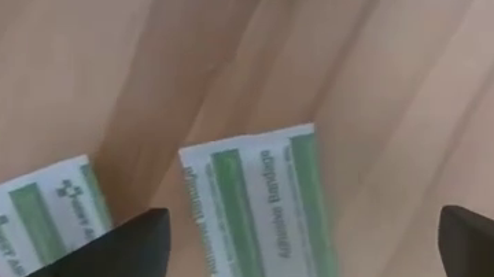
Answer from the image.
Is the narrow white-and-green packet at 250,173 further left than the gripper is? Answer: yes
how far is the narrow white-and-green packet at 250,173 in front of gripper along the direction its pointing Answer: 0.9 cm
